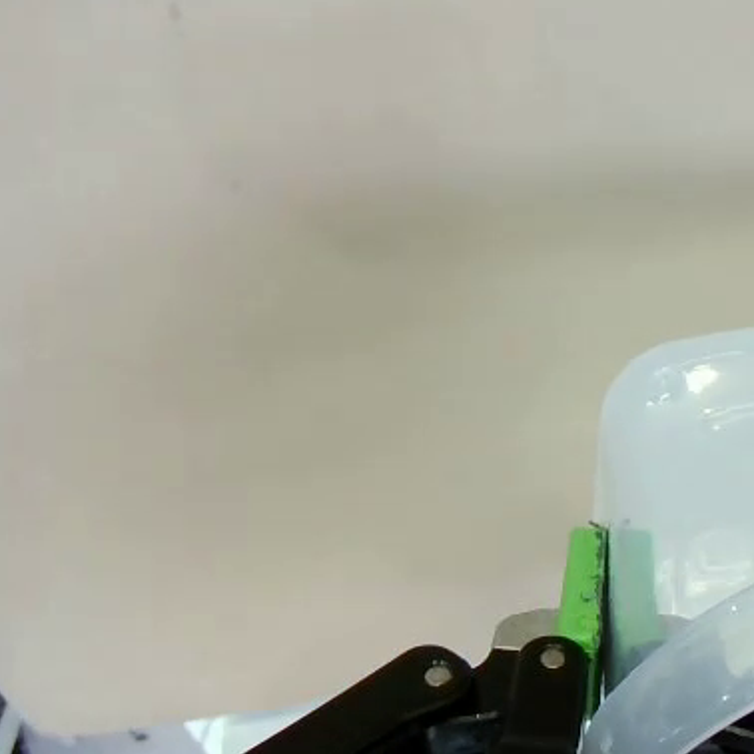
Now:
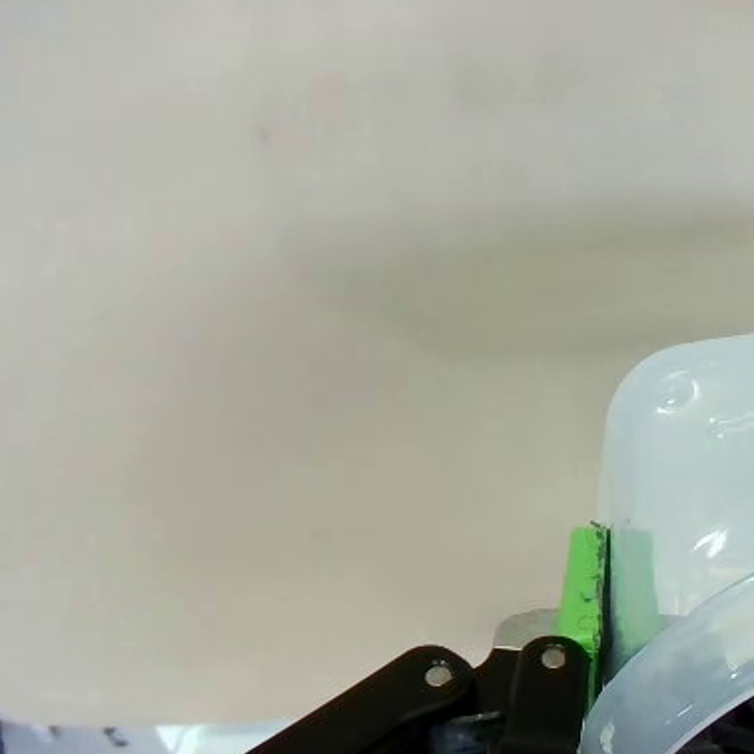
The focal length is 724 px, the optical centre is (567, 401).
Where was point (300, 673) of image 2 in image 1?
[317, 656]
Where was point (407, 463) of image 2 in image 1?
[397, 459]
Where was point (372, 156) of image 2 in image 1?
[336, 185]
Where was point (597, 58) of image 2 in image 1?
[538, 73]
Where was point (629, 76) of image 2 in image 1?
[569, 87]
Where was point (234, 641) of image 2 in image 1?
[254, 634]
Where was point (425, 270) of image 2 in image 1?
[396, 284]
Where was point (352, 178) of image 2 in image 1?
[319, 207]
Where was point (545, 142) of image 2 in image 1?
[496, 156]
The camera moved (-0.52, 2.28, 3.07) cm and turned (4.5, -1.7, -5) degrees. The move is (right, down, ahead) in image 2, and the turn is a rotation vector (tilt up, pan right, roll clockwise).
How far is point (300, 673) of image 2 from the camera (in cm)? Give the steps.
Same point in image 1: (317, 656)
Lens distortion: too large to triangulate
Estimated depth: about 39.9 cm
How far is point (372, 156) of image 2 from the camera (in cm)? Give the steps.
Same point in image 1: (336, 185)
Lens distortion: too large to triangulate
Estimated depth: about 29.7 cm
